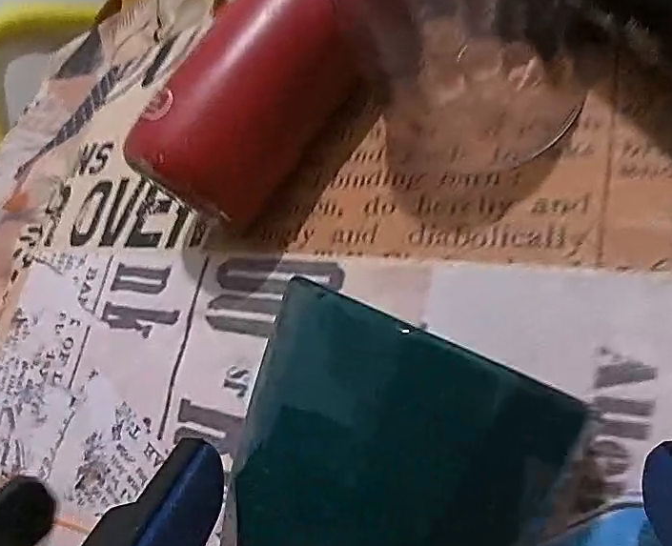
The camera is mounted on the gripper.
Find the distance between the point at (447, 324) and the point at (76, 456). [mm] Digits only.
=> 174
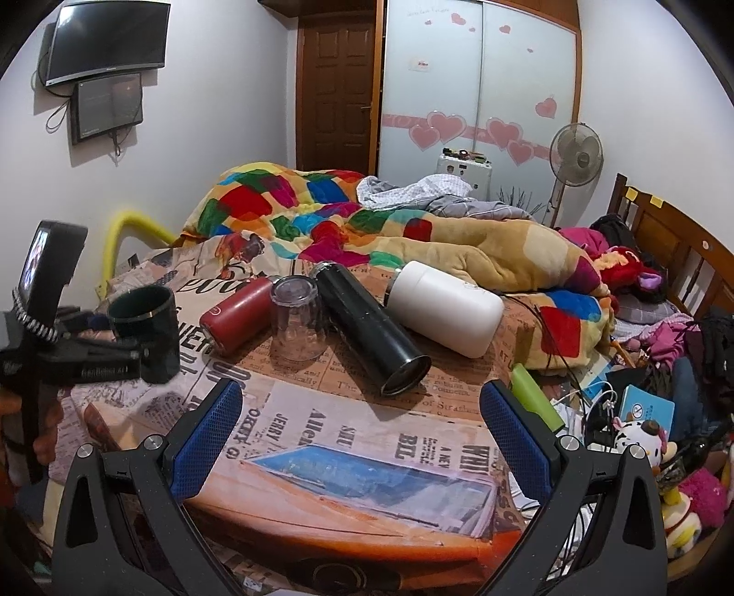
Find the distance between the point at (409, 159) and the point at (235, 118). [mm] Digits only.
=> 1370
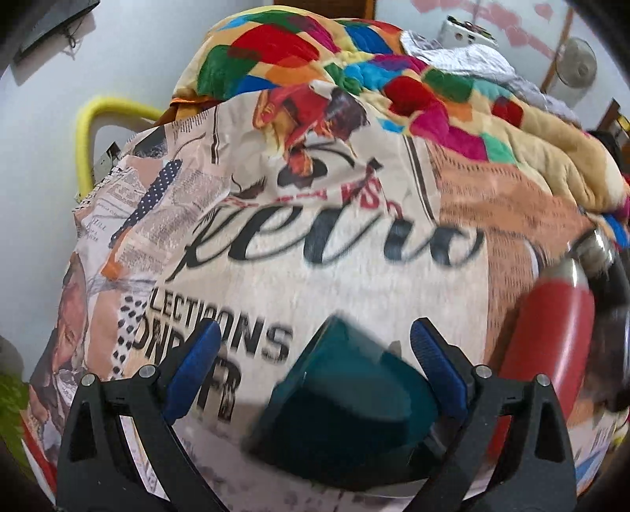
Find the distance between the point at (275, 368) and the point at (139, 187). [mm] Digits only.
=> 345
